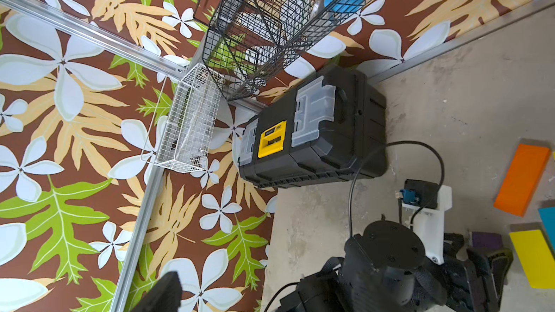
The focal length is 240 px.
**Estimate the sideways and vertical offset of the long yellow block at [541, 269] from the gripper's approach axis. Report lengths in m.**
It's 0.33 meters right and 0.16 meters down in the gripper's frame.

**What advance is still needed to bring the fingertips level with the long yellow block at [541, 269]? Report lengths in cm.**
13 centimeters more.

